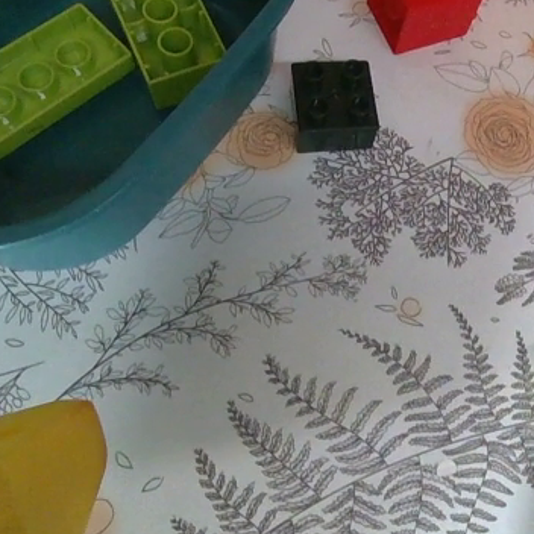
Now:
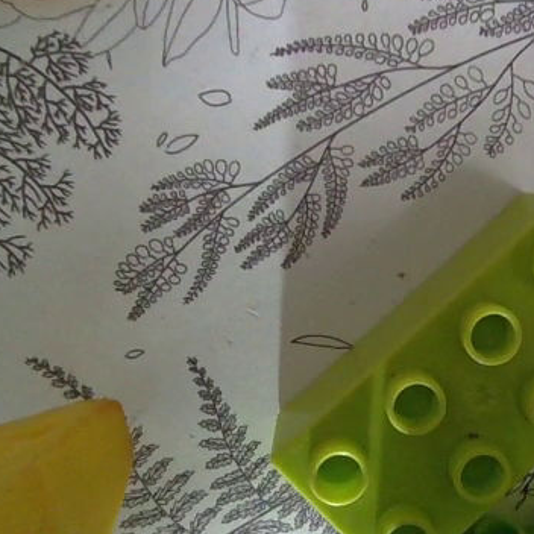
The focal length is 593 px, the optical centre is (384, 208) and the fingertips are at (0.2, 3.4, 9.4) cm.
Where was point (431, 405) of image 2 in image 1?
out of view
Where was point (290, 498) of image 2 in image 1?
out of view
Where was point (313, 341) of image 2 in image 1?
out of view
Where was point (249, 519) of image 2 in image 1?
[524, 421]
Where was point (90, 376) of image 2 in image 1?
[473, 322]
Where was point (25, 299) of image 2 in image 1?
[457, 279]
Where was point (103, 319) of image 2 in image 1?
[486, 299]
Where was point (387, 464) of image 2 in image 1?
out of view
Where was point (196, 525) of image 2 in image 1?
[499, 414]
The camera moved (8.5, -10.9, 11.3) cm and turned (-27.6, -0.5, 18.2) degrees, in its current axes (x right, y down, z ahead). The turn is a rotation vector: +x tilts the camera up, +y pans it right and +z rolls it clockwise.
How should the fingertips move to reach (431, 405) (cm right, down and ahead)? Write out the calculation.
In image 1: out of view, so can't triangulate
Estimated depth ≈ 9.3 cm
Right of the camera = (x - centre x) * depth / focal length = (431 - 384) * 9.3 / 593 = 0.7 cm
Down from the camera = (y - centre y) * depth / focal length = (405 - 208) * 9.3 / 593 = 3.1 cm
Offset = (right, down, depth) - fingertips = (0.7, 3.1, 9.3) - (0.2, 3.4, 9.4) = (0.5, -0.3, -0.1) cm
Between the fingers? yes
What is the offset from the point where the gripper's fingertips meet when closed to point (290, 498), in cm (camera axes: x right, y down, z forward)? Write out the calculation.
In image 1: out of view, so can't triangulate
Estimated depth ≈ 11.3 cm
Right of the camera = (x - centre x) * depth / focal length = (290 - 384) * 11.3 / 593 = -1.8 cm
Down from the camera = (y - centre y) * depth / focal length = (498 - 208) * 11.3 / 593 = 5.5 cm
Offset = (right, down, depth) - fingertips = (-1.8, 5.5, 11.3) - (0.2, 3.4, 9.4) = (-2.0, 2.1, 1.9) cm
Between the fingers? no
